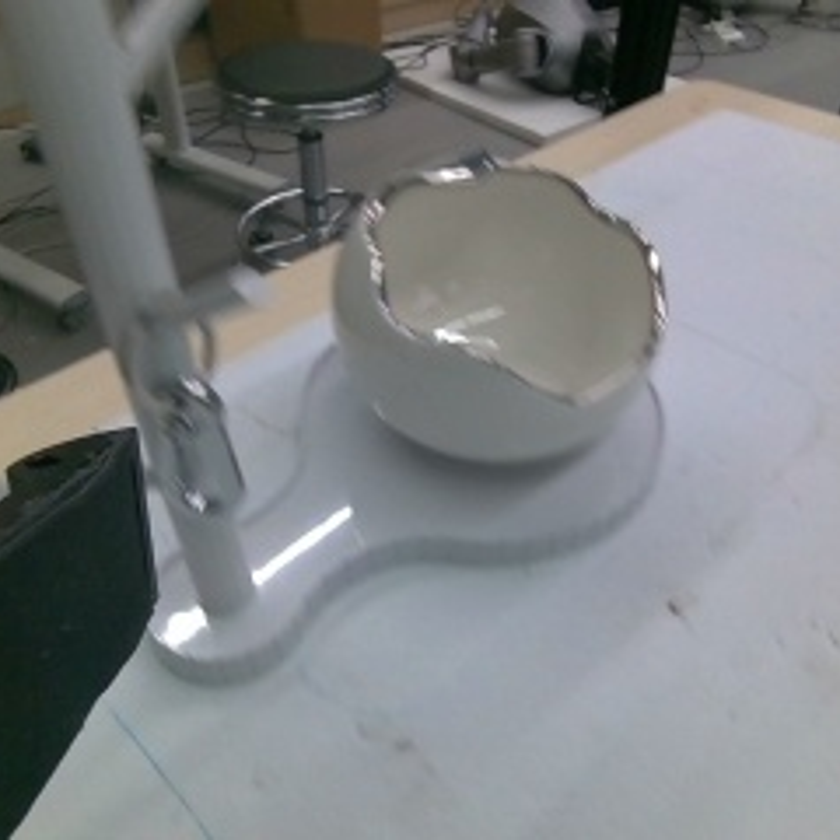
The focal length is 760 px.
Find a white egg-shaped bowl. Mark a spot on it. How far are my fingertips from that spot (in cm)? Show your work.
Where the fingertips would meet: at (502, 470), depth ~ 11.4 cm
White egg-shaped bowl: at (495, 278), depth ~ 34.6 cm
Ahead = object depth - fingertip depth = 34.6 - 11.4 = 23.2 cm
Right of the fingertips ~ 1.6 cm
Down from the fingertips ~ -7.2 cm
Distance = sqrt(ahead**2 + right**2 + down**2) = sqrt(23.2**2 + 1.6**2 + (-7.2)**2) = 24.3 cm
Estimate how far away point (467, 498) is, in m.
0.309
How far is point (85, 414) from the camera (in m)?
0.386
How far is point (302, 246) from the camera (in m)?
1.516
